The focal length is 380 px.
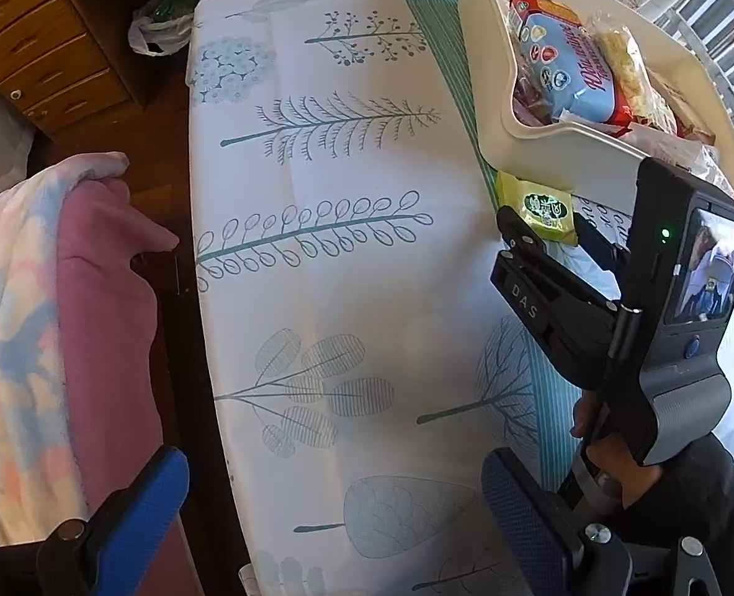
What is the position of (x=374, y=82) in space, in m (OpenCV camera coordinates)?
(0.010, -0.176, 0.275)

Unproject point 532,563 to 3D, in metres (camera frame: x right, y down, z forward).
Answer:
(0.044, 0.065, 0.073)

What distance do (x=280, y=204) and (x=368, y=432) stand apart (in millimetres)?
158

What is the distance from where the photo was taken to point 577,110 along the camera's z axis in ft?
0.71

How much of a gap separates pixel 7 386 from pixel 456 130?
19.86 inches

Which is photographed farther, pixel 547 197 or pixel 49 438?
pixel 49 438

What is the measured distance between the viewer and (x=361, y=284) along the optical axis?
0.24m

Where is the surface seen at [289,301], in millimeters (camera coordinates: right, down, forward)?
(-48, 2, 234)

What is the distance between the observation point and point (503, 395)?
23.8 centimetres

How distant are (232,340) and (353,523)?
0.458ft

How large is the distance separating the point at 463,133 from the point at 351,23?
15.4 centimetres

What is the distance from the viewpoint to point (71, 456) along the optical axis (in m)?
0.30

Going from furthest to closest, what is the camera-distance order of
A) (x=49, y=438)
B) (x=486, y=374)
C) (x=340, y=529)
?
(x=49, y=438) → (x=486, y=374) → (x=340, y=529)

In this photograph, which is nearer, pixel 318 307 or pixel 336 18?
pixel 318 307

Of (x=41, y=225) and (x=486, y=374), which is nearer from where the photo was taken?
(x=486, y=374)

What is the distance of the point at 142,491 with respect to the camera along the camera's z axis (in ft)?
0.25

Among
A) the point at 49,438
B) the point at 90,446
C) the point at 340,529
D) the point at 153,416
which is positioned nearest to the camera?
the point at 340,529

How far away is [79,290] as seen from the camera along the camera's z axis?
1.209 feet

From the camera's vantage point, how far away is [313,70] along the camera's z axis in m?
0.27

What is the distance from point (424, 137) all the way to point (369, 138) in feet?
0.14

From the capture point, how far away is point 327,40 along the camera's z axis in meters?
0.28

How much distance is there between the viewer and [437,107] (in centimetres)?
27.6

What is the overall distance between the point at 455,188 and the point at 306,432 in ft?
0.64
